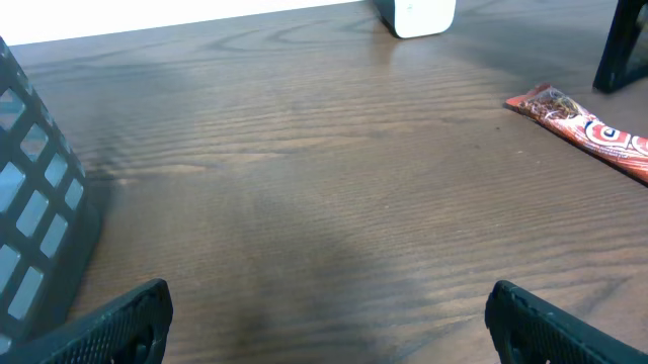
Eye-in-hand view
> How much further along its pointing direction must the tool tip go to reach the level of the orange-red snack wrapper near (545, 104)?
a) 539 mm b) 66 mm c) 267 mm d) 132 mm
c
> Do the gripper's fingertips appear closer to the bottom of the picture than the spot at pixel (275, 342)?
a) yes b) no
b
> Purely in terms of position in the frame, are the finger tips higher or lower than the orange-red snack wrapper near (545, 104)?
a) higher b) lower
b
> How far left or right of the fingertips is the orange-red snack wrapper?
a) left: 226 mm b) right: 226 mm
b
